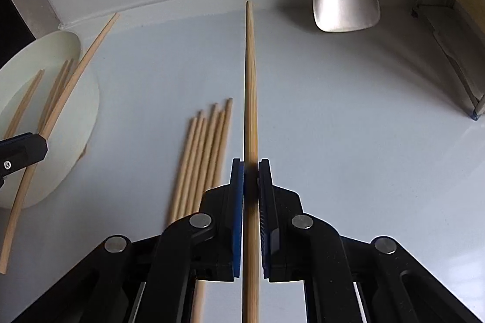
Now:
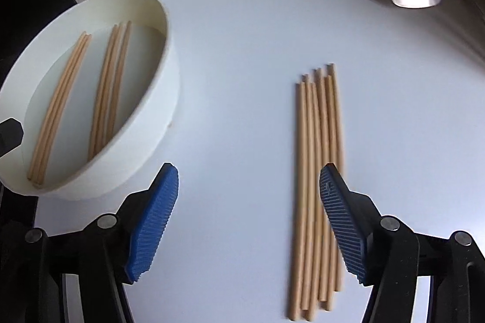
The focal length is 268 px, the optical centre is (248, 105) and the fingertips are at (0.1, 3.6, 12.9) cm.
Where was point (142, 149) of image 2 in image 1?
[55, 176]
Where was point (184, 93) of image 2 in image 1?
[101, 124]
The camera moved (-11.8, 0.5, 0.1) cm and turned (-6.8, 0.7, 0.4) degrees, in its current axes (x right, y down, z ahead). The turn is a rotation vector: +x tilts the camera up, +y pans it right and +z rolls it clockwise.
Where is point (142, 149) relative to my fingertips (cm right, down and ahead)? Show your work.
Same point in image 1: (55, 176)
Lens distortion: too large to triangulate
Depth by eye ≈ 23.1 cm
Right of the camera ≈ -9.8 cm
Down from the camera ≈ 4.0 cm
From the fingertips = (right, down, depth) − fingertips = (-9.8, 4.0, 23.1) − (0.1, 3.6, 12.9) = (-9.9, 0.4, 10.2) cm
Between the fingers? no
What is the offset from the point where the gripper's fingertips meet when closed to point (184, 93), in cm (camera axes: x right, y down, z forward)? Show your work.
Same point in image 1: (101, 124)
Lens distortion: too large to triangulate
Depth by eye ≈ 30.4 cm
Right of the camera = (x − centre x) × depth / focal length = (184 − 248) × 30.4 / 268 = -7.3 cm
Down from the camera = (y − centre y) × depth / focal length = (93 − 105) × 30.4 / 268 = -1.4 cm
From the fingertips = (right, down, depth) − fingertips = (-7.3, -1.4, 30.4) − (0.1, 3.6, 12.9) = (-7.4, -5.0, 17.5) cm
Between the fingers? no
